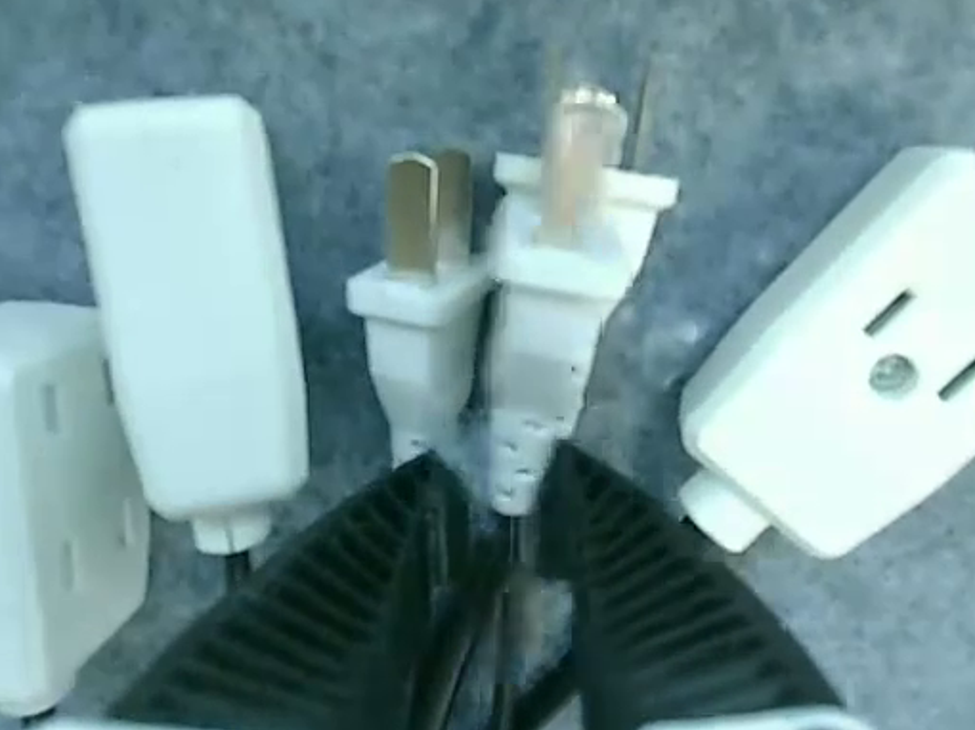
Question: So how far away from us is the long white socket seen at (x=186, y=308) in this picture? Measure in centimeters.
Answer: Depth: 10.1cm.

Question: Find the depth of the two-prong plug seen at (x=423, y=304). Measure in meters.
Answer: Close to 0.106m.

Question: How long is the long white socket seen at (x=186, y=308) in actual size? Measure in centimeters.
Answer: Best guess, 6.1cm.

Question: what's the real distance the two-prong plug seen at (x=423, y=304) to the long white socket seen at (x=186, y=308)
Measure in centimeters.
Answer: roughly 2.8cm

